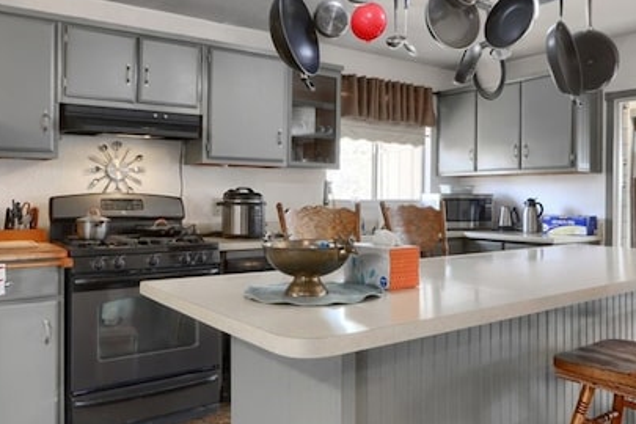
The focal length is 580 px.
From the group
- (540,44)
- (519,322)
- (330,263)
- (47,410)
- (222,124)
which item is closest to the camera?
(330,263)

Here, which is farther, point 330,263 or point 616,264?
point 616,264

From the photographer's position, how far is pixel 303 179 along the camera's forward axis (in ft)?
14.4

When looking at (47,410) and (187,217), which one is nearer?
(47,410)

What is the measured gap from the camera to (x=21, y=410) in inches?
111

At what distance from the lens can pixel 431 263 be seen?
91.7 inches

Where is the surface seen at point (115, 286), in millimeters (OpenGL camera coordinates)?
(-1027, -380, -3062)

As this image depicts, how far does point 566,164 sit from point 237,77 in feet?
8.00

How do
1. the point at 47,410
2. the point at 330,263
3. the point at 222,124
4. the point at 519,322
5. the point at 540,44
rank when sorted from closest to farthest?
the point at 330,263
the point at 519,322
the point at 47,410
the point at 222,124
the point at 540,44

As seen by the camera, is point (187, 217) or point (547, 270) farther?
point (187, 217)

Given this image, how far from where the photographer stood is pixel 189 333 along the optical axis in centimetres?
328

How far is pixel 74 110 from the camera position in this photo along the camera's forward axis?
325 centimetres

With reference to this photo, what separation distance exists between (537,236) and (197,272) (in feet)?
8.18

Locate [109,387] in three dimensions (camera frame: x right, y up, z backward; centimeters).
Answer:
(-104, -88, -303)

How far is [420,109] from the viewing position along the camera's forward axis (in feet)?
16.3

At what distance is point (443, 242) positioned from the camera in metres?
2.95

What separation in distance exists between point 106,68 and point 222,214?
116 cm

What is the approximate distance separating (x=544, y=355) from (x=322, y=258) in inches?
39.6

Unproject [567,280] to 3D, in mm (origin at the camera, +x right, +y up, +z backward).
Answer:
(786, -215, -1766)

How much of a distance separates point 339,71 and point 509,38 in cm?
192

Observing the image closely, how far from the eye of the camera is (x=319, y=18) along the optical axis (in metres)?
2.28

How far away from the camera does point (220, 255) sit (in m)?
3.44

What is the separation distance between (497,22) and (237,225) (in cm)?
206
